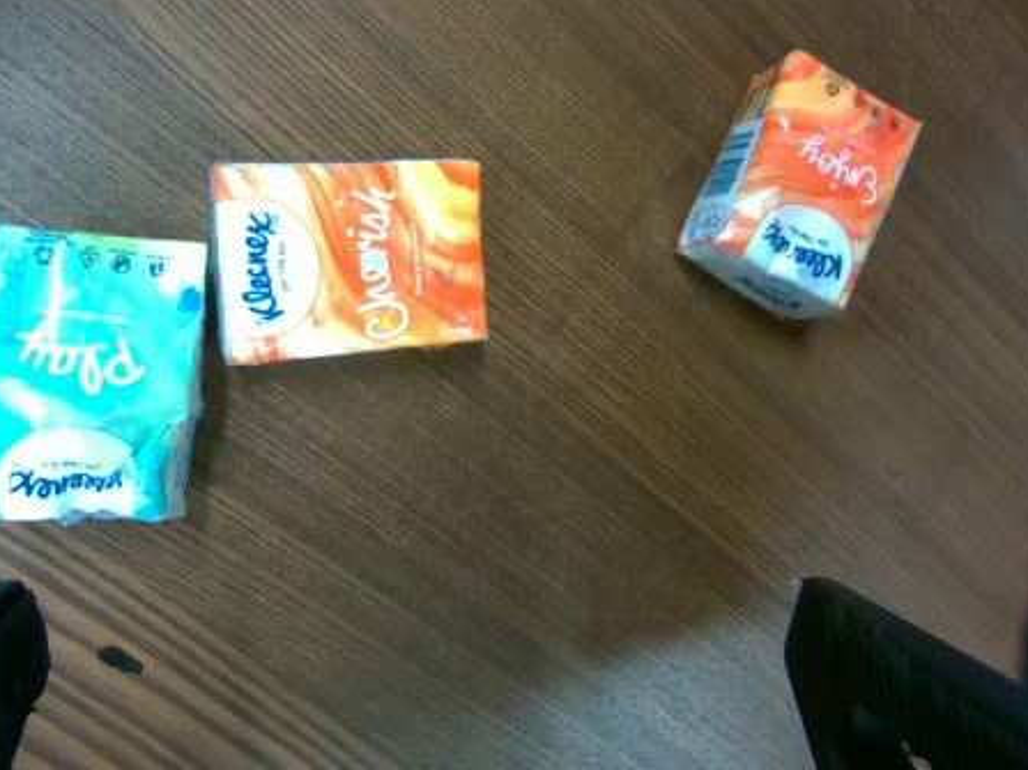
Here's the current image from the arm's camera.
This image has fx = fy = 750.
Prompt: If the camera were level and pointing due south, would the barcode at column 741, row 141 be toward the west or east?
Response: west

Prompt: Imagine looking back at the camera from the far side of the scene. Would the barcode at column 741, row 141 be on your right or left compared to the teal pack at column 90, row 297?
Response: left

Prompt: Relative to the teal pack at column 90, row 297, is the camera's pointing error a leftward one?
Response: no

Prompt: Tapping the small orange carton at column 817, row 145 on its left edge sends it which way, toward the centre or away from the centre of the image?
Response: away from the centre

